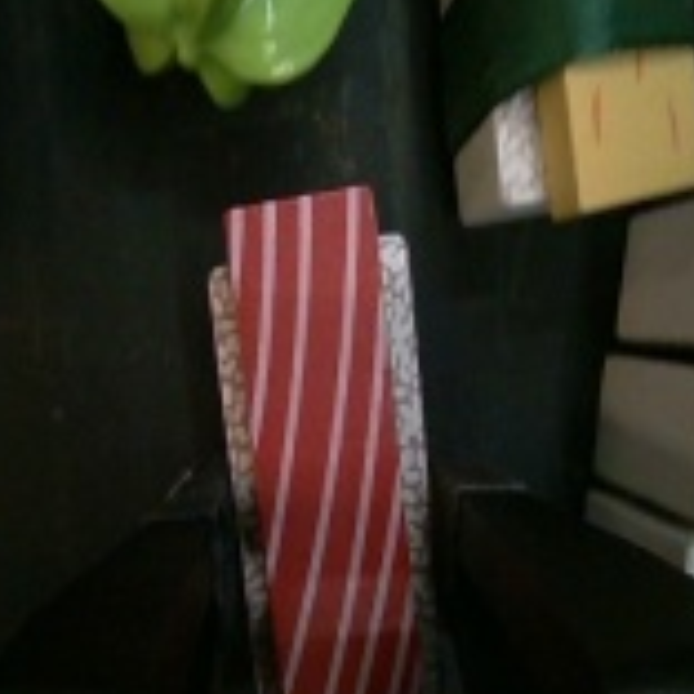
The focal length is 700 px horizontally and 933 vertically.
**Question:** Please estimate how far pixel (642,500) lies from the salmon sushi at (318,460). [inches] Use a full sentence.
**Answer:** The distance separating pixel (642,500) and the salmon sushi at (318,460) is roughly 3.1 inches.

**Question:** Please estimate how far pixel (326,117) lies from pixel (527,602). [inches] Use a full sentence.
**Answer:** The distance separating pixel (326,117) and pixel (527,602) is roughly 3.5 inches.

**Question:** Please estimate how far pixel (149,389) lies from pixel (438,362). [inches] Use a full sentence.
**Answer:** The distance separating pixel (149,389) and pixel (438,362) is roughly 2.5 inches.

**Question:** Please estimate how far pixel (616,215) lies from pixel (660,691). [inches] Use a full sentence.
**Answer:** The distance separating pixel (616,215) and pixel (660,691) is roughly 4.3 inches.

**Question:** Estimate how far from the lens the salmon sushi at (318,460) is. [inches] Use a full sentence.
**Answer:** The camera sees the salmon sushi at (318,460) at a depth of 4.5 inches.

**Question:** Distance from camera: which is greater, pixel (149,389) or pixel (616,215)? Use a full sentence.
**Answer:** Between pixel (149,389) and pixel (616,215), the greater distance from the camera belongs to pixel (616,215).

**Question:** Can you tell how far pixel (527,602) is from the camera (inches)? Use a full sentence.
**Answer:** Along the camera's viewing axis, pixel (527,602) is 3.6 inches out.

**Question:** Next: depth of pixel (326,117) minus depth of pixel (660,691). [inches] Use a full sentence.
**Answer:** Behind pixel (660,691), at a greater camera distance, sits pixel (326,117), by 3.0 inches.

